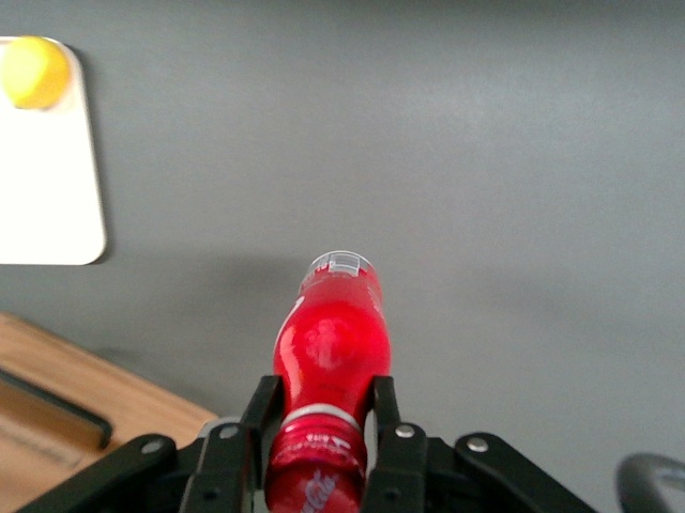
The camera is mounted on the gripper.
Is the spot at pixel (238, 210) farther from the camera than the bottle at (328, 348), or is it the other way around?
A) the spot at pixel (238, 210) B) the bottle at (328, 348)
Answer: A) the spot at pixel (238, 210)
What's the camera's distance to the spot at pixel (620, 356)?
A) 21.7 inches B) 15.5 inches
Answer: A) 21.7 inches
What's the z-distance of the spot at pixel (255, 95) from the camera?
A) 19.1 inches B) 9.9 inches
Answer: A) 19.1 inches
